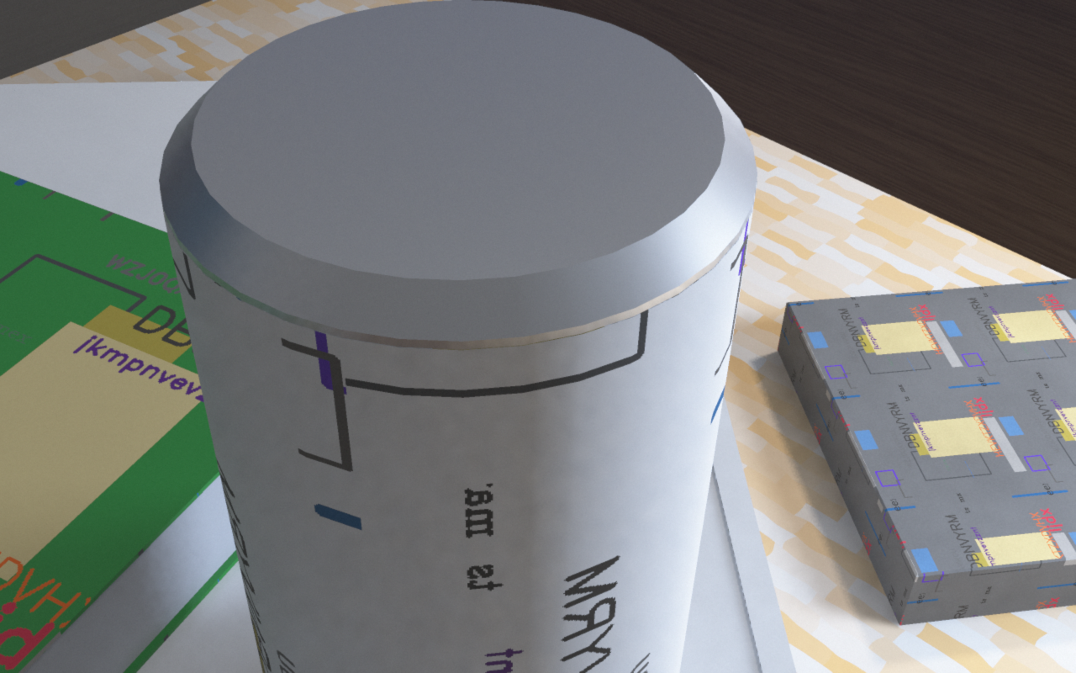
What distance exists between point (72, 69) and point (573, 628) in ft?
2.573

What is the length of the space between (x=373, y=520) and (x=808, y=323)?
0.486 meters

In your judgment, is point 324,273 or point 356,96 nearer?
point 324,273

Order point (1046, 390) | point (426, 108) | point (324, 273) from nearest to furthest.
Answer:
point (324, 273), point (426, 108), point (1046, 390)

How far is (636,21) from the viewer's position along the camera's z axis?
109.19 inches

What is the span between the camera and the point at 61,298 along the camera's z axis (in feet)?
0.865

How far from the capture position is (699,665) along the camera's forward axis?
0.746ft

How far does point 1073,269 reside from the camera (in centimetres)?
210.8

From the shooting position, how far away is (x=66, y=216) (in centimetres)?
28.6

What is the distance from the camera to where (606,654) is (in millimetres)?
155

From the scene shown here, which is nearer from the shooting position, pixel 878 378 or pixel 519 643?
pixel 519 643

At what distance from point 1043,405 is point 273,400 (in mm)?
497

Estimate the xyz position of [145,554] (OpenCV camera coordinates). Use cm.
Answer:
(-6.9, 3.8, 21.7)

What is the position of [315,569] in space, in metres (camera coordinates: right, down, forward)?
(-0.026, 0.027, 0.143)

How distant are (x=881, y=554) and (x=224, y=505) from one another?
349 millimetres

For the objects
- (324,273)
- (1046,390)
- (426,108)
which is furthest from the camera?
(1046,390)

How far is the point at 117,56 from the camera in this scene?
0.847 meters

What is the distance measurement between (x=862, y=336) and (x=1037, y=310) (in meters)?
0.093

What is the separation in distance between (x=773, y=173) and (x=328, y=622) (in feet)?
2.102

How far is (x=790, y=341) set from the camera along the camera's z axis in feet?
1.989

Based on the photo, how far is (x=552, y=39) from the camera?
0.496 ft

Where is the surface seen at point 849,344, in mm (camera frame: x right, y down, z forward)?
(146, 4, 584)
